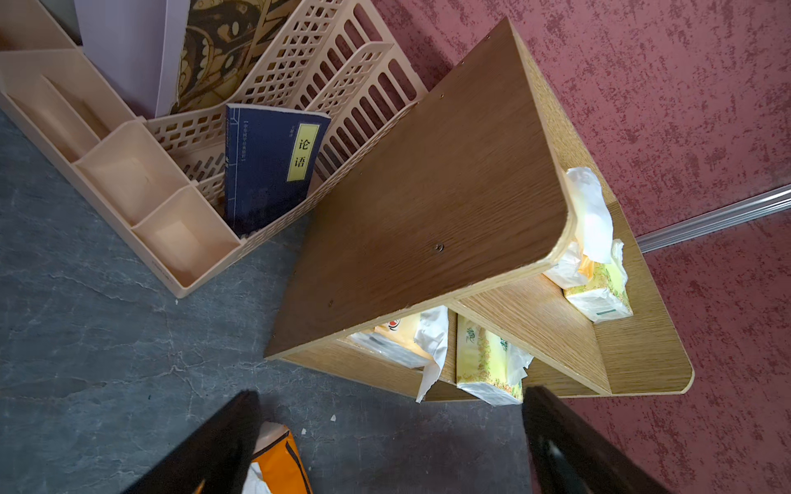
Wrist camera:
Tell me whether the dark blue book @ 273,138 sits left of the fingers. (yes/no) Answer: Yes.
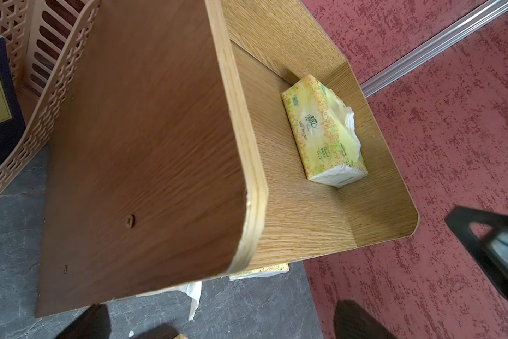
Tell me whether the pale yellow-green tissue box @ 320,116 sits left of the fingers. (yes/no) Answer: No.
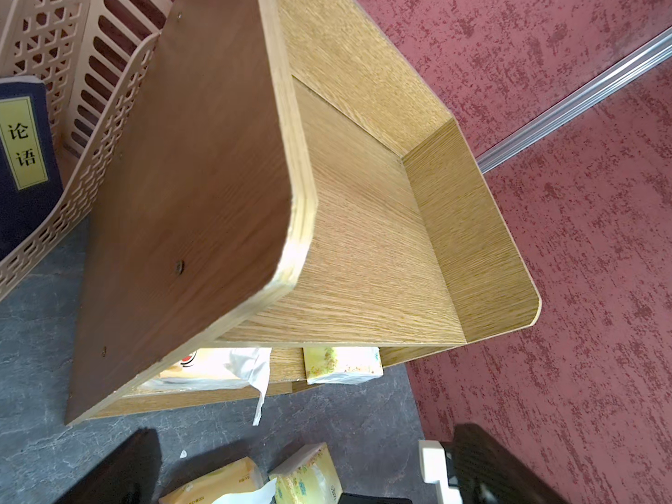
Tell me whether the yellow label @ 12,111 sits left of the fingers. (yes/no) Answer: Yes.
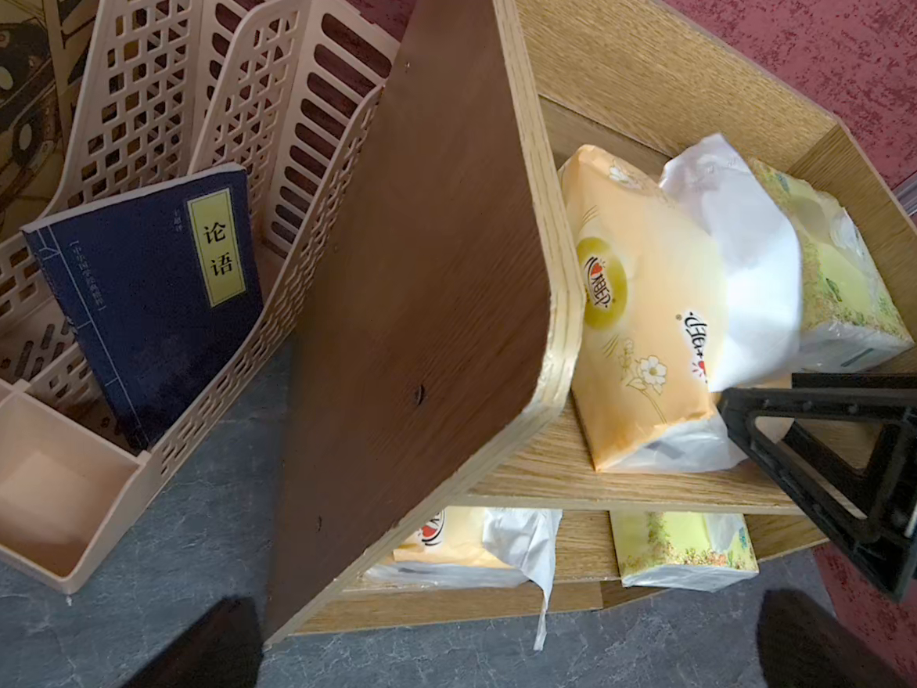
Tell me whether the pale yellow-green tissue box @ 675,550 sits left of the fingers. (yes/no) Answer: No.
